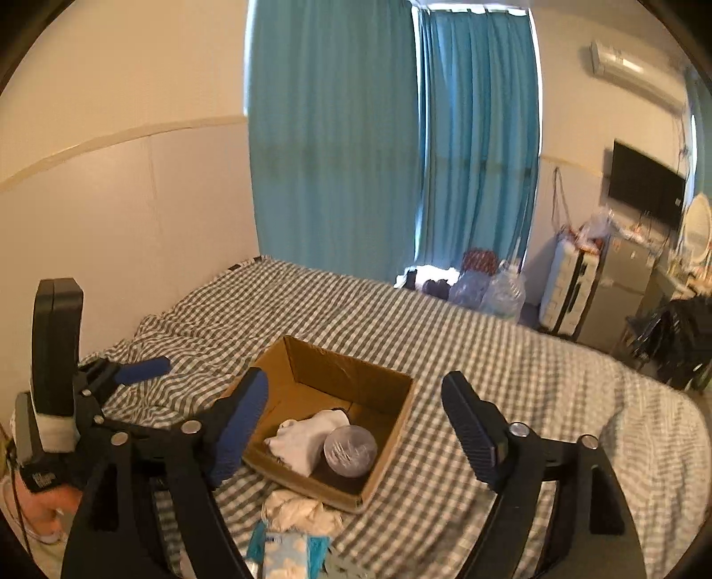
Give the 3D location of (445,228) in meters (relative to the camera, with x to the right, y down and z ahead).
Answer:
(0.733, -0.580, 2.128)

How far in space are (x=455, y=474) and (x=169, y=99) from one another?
38.43 inches

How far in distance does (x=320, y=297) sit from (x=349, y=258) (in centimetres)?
83.1

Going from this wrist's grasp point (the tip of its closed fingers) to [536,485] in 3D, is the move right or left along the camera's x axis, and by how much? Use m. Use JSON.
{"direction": "right", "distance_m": 0.049}

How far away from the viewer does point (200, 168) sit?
1.976 feet

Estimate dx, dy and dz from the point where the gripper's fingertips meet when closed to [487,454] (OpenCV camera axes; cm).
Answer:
(4.3, 1.5, -5.6)

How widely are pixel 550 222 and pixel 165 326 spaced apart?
2.196 meters

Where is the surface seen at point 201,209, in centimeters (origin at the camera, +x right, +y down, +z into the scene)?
(-43.2, -25.0, 64.9)

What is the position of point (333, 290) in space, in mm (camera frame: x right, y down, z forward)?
(-57, -21, 706)

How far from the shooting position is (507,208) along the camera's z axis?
5.883ft

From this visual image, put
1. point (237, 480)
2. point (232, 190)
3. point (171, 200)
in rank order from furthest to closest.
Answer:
point (232, 190)
point (171, 200)
point (237, 480)

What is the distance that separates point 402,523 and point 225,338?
49.1 centimetres

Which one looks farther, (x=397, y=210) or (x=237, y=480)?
(x=397, y=210)

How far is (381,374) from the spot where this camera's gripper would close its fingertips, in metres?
0.245

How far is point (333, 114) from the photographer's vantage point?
1.038 m

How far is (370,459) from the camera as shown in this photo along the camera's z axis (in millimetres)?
272

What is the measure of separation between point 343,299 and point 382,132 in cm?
122.2

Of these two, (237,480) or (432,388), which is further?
(432,388)

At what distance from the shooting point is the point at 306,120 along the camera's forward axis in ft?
3.053

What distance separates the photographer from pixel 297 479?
0.239 meters

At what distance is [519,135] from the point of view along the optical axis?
1462 mm

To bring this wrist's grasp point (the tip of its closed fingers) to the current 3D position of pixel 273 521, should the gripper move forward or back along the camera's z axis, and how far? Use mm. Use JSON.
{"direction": "forward", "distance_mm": 107}

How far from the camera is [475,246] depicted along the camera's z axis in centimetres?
207.9

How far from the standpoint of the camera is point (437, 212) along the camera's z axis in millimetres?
2088

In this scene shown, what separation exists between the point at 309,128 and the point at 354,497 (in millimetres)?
1178

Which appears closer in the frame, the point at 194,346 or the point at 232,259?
the point at 194,346

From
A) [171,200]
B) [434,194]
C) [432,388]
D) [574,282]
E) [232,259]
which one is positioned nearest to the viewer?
[432,388]
